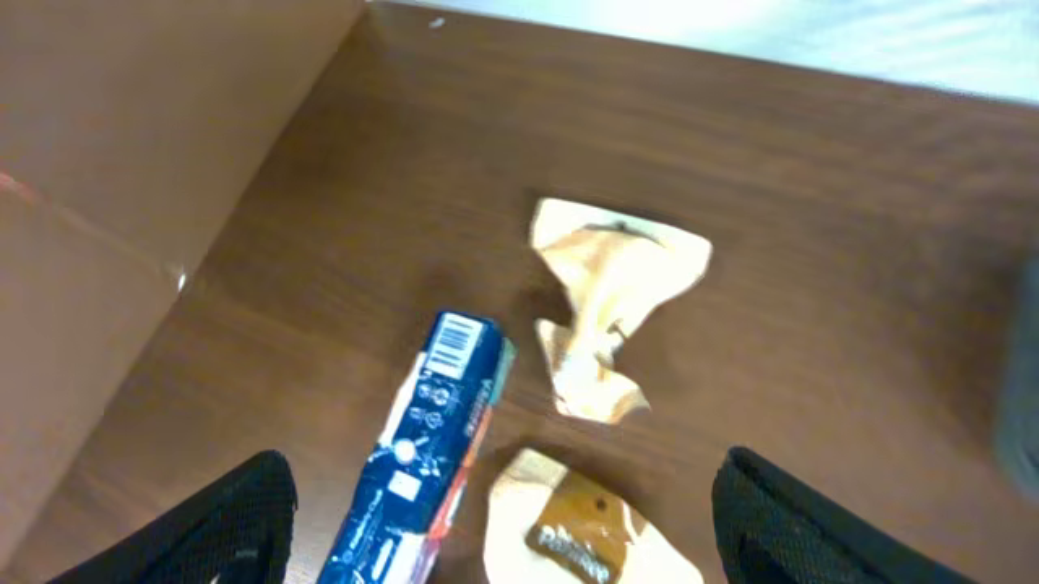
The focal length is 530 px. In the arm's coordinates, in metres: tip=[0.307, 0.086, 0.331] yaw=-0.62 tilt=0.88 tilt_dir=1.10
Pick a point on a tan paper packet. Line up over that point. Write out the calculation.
Tan paper packet: pixel (569, 536)
Going straight down, the gripper lands at: (594, 512)
Gap right in the picture ≈ -0.018 m
Gap up in the picture ≈ -0.016 m
Picture right, in the arm's axes = (cos(yaw), sin(yaw)) = (cos(-0.62), sin(-0.62)) = (0.814, -0.581)
Picture up, in the arm's axes = (-sin(yaw), cos(yaw)) = (0.581, 0.814)
Move = gap right × picture right + gap up × picture up = -0.018 × (0.814, -0.581) + (-0.016) × (0.581, 0.814) = (-0.024, -0.003) m
Goal = tip + move = (0.307, 0.086) + (-0.024, -0.003) = (0.283, 0.083) m
Distance to move = √((-0.024)² + (-0.003)²) = 0.024 m
Lined up to begin with (within 0.02 m)? 0.024 ≥ 0.02, so no
